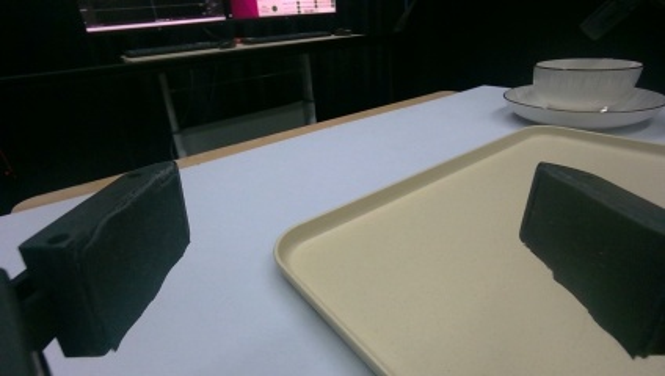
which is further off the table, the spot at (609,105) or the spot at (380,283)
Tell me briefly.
It's the spot at (609,105).
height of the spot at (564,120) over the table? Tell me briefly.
It's 1.7 cm up.
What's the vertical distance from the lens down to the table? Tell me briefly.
The camera is at 14.2 cm.
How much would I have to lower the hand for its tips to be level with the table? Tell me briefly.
The drop is 10.0 cm.
